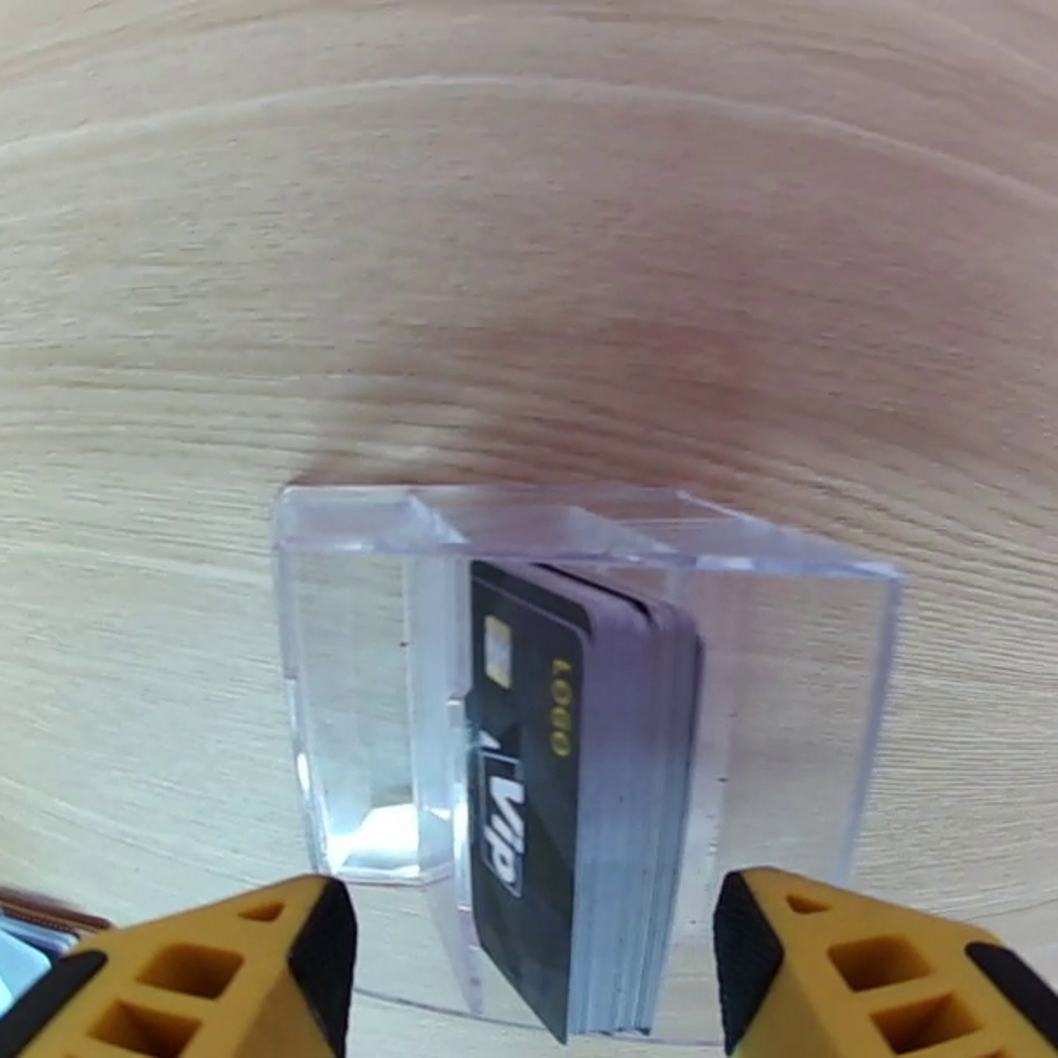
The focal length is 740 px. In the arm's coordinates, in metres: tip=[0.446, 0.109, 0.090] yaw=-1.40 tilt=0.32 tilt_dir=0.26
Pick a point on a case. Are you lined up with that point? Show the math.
Case: pixel (794, 611)
Where the gripper would land: (545, 699)
Error right in the picture ≈ 0.059 m
Error up in the picture ≈ 0.021 m
Picture right, in the arm's axes = (cos(yaw), sin(yaw)) = (cos(-1.40), sin(-1.40)) = (0.170, -0.985)
Picture up, in the arm's axes = (-sin(yaw), cos(yaw)) = (0.985, 0.170)
Move = error right × picture right + error up × picture up = 0.059 × (0.170, -0.985) + 0.021 × (0.985, 0.170) = (0.031, -0.055) m
Target = tip + move = (0.446, 0.109) + (0.031, -0.055) = (0.477, 0.054) m
Length of the move = √(0.031² + (-0.055)²) = 0.063 m
Lined up (within 0.02 m)? 0.063 ≥ 0.02, so no
